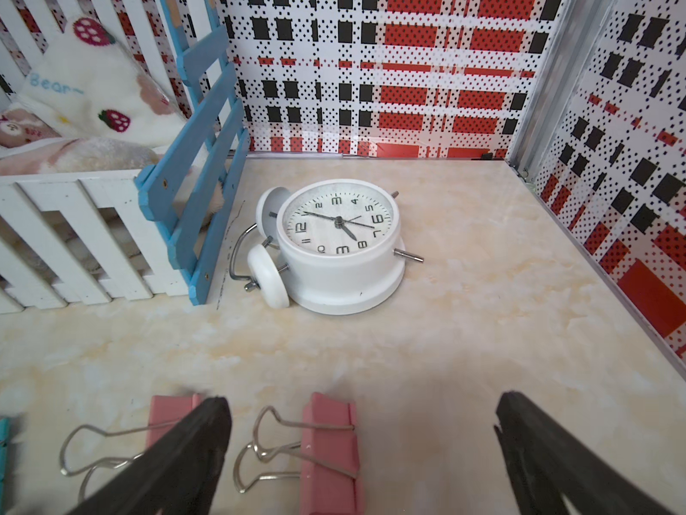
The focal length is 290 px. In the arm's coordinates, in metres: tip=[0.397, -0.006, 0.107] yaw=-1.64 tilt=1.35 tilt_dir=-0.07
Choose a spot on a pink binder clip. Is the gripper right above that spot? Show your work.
Pink binder clip: pixel (329, 469)
Where the gripper would land: (355, 496)
Error right in the image ≈ -0.014 m
Error up in the image ≈ 0.009 m
Image right, in the arm's axes = (cos(yaw), sin(yaw)) = (cos(-1.64), sin(-1.64)) = (-0.069, -0.998)
Image up, in the arm's axes = (-sin(yaw), cos(yaw)) = (0.998, -0.069)
Move = error right × image right + error up × image up = -0.014 × (-0.069, -0.998) + 0.009 × (0.998, -0.069) = (0.010, 0.013) m
Target = tip + move = (0.397, -0.006) + (0.010, 0.013) = (0.407, 0.007) m
Length of the move = √(0.010² + 0.013²) = 0.016 m
Lined up (within 0.02 m)? 0.016 < 0.02, so yes
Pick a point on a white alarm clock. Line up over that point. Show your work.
White alarm clock: pixel (332, 224)
Where the gripper would land: (355, 496)
Error right in the image ≈ -0.023 m
Error up in the image ≈ 0.160 m
Image right, in the arm's axes = (cos(yaw), sin(yaw)) = (cos(-1.64), sin(-1.64)) = (-0.069, -0.998)
Image up, in the arm's axes = (-sin(yaw), cos(yaw)) = (0.998, -0.069)
Move = error right × image right + error up × image up = -0.023 × (-0.069, -0.998) + 0.160 × (0.998, -0.069) = (0.161, 0.012) m
Target = tip + move = (0.397, -0.006) + (0.161, 0.012) = (0.558, 0.006) m
Length of the move = √(0.161² + 0.012²) = 0.161 m
Lined up to begin with (within 0.02 m)? 0.161 ≥ 0.02, so no
